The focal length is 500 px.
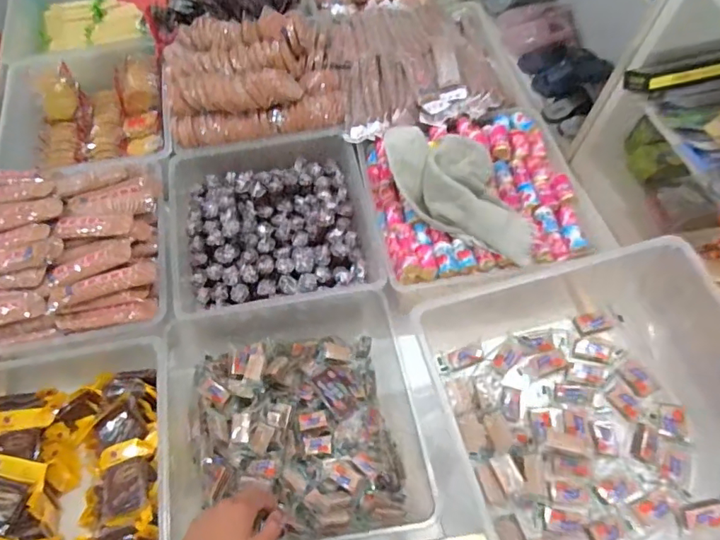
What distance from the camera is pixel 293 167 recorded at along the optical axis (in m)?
0.810

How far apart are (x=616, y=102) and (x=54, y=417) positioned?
5.008ft

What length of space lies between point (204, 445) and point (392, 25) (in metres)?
0.731

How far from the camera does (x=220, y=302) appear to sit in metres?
0.720

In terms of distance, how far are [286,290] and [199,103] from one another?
0.313m

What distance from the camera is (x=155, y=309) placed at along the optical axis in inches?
25.98

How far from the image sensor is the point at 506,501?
0.538m

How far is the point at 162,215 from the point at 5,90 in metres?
0.387

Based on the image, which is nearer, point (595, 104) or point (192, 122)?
point (192, 122)

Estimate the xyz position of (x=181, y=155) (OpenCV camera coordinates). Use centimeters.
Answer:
(-29.1, -18.7, 78.5)

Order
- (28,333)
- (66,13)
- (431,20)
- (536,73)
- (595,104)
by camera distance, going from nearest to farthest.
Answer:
(28,333), (431,20), (66,13), (595,104), (536,73)

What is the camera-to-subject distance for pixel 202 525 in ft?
1.653

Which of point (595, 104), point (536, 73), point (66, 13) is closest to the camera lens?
point (66, 13)

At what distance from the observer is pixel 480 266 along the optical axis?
0.684 metres

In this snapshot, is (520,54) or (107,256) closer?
(107,256)

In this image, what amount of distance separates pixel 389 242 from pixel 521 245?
0.173 metres

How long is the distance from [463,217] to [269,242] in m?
0.301

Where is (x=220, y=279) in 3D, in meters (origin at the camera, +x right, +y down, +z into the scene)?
(-0.209, 0.014, 0.725)

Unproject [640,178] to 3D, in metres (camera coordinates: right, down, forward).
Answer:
(0.783, -0.259, 1.508)

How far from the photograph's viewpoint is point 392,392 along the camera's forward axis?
0.718 meters

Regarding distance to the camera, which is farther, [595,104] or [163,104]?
[595,104]

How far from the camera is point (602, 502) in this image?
554mm

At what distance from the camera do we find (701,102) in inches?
48.07
